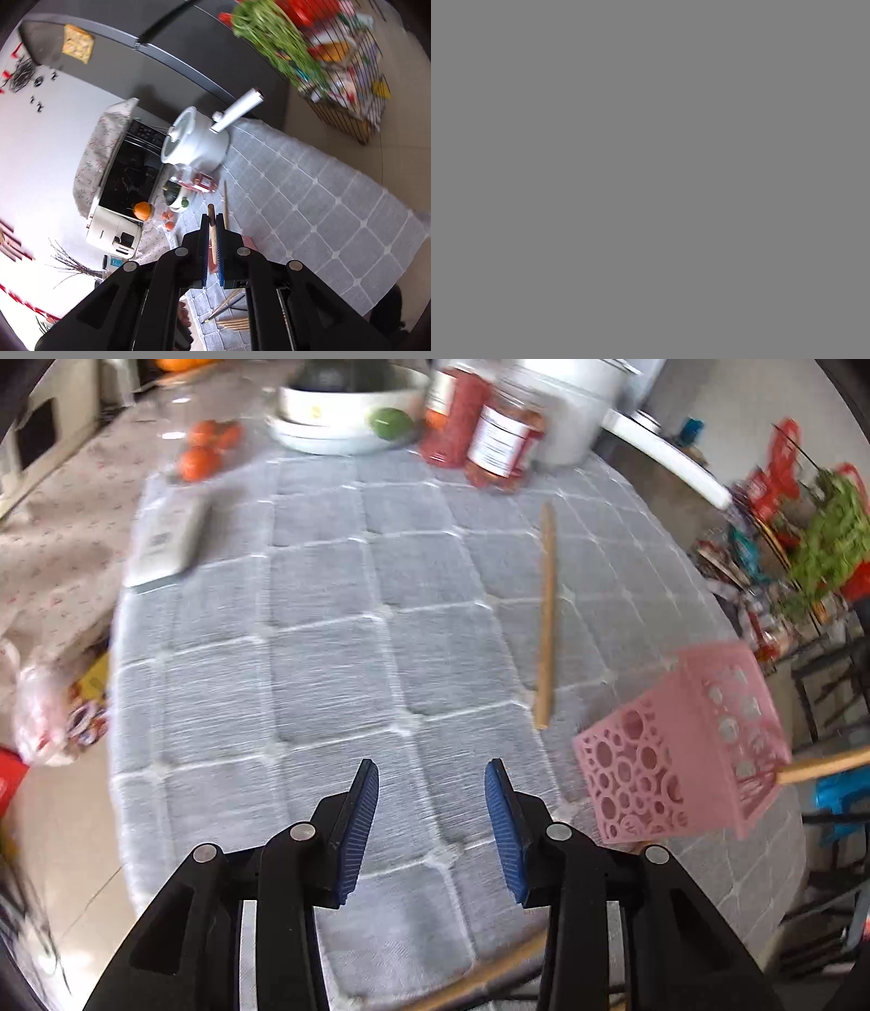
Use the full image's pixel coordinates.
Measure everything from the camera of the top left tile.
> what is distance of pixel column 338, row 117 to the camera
The camera is 42.4 centimetres from pixel column 338, row 117.
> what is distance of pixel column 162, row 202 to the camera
The camera is 74.8 centimetres from pixel column 162, row 202.
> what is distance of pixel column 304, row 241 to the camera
The camera is 26.8 centimetres from pixel column 304, row 241.
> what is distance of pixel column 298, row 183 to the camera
The camera is 33.1 centimetres from pixel column 298, row 183.
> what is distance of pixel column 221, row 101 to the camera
The camera is 67.2 centimetres from pixel column 221, row 101.
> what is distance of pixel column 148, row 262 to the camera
The camera is 79.9 centimetres from pixel column 148, row 262.
